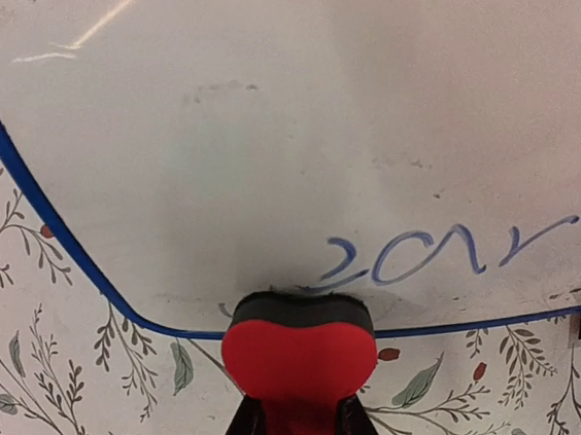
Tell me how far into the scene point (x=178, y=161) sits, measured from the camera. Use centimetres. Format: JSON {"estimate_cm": 6.1}
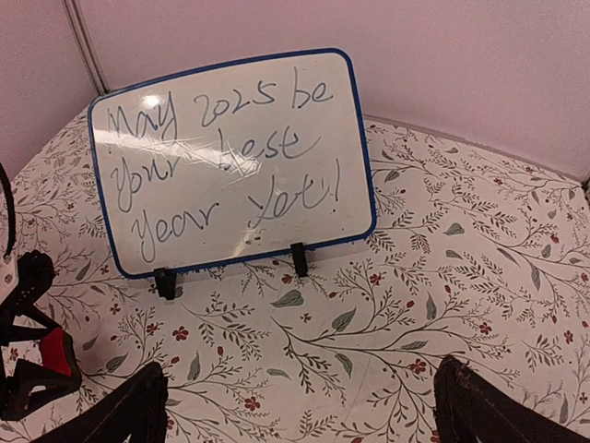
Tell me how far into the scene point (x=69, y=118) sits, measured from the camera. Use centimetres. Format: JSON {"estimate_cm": 65.1}
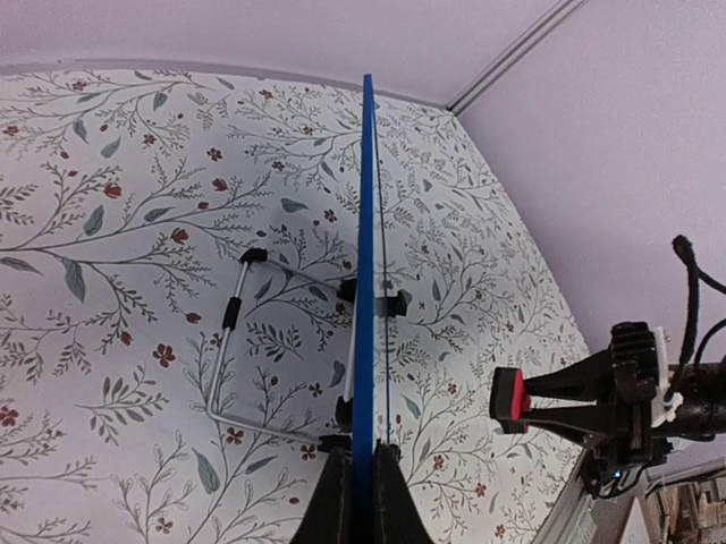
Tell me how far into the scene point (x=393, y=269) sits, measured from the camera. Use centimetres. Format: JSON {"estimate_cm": 44.4}
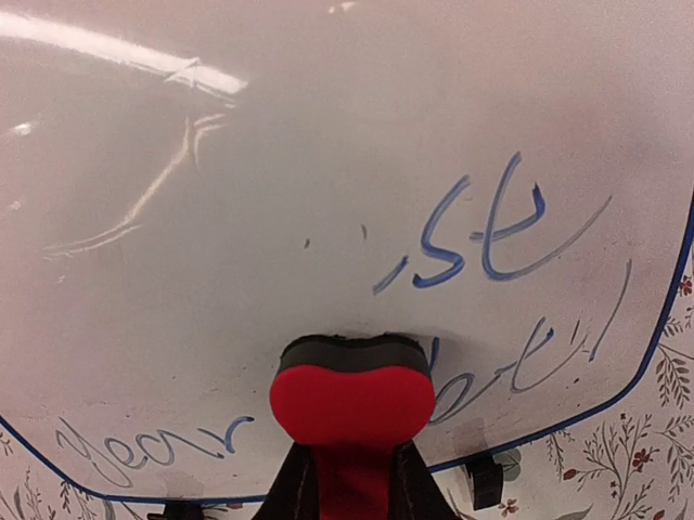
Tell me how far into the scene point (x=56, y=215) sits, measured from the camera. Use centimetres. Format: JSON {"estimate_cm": 6.9}
